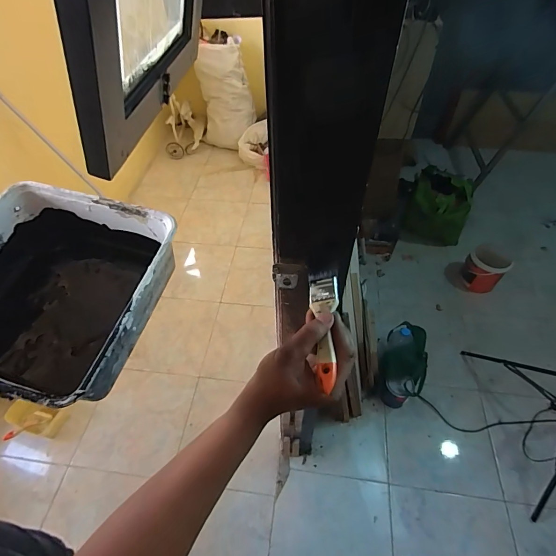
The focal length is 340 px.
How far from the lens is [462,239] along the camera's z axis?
202.1 cm

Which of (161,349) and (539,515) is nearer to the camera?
(539,515)

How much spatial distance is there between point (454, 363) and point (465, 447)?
33.3 centimetres

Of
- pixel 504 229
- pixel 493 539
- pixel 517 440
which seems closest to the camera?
pixel 493 539

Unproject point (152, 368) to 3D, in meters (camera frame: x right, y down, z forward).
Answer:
(-0.559, 0.402, 1.525)

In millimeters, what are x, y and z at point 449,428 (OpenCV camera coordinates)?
(667, 584, 1325)

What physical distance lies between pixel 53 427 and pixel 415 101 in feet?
6.553

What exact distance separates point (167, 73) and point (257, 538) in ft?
4.288

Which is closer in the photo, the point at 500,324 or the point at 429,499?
the point at 429,499

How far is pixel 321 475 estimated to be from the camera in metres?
1.243

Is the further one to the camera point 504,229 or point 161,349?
point 504,229

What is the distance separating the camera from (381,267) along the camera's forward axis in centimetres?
182.2

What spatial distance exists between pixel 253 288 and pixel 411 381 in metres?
0.861

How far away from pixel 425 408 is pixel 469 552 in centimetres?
45.1

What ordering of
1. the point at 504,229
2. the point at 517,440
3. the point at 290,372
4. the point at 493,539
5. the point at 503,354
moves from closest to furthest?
1. the point at 290,372
2. the point at 493,539
3. the point at 517,440
4. the point at 503,354
5. the point at 504,229

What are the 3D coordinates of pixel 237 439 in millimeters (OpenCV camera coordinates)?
(-44, 175, 370)

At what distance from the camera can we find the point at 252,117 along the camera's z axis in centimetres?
241.4

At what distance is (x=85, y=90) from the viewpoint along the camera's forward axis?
36.2cm

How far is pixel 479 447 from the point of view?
1293 mm

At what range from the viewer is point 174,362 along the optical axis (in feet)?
5.107

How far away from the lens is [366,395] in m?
1.360

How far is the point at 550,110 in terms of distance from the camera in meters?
2.083

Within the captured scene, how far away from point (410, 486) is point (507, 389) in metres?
0.592
